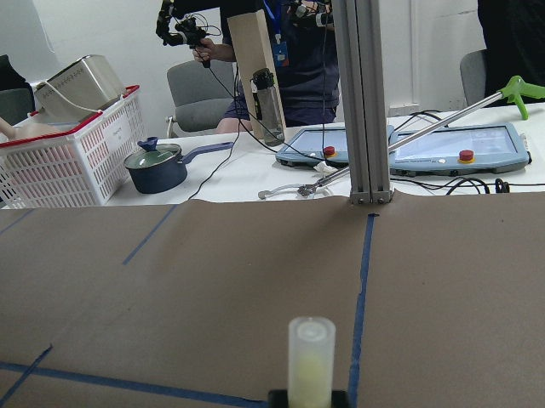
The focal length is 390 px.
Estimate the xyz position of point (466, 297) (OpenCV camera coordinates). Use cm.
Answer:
(22.6, 11.2, 46.1)

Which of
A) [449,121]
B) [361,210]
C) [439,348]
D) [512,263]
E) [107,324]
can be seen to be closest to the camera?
[439,348]

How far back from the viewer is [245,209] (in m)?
0.749

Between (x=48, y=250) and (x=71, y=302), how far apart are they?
0.692ft

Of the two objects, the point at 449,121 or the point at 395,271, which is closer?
the point at 395,271

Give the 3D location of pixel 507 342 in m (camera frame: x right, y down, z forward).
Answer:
(0.238, 0.143, 0.400)

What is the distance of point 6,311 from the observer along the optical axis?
0.616 meters

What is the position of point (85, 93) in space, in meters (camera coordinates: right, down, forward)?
(-0.585, -0.340, 1.226)

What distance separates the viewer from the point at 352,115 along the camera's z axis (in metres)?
0.593

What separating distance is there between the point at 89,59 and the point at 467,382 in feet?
4.297

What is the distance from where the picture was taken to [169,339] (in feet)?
1.628

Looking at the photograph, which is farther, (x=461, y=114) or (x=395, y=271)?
(x=461, y=114)

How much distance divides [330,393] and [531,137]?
1.076 m

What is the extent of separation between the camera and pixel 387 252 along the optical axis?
0.560m

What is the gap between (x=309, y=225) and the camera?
656 mm

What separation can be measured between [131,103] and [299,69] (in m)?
0.624

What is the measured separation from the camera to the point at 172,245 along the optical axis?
27.13 inches

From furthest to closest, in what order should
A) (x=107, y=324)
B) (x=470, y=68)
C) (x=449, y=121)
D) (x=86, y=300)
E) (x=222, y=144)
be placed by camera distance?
1. (x=470, y=68)
2. (x=222, y=144)
3. (x=449, y=121)
4. (x=86, y=300)
5. (x=107, y=324)

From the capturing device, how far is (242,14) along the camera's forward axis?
3.810 feet

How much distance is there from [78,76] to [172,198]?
0.513 m

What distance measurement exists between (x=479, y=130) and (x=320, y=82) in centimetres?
66.8

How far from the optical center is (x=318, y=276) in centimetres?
54.4
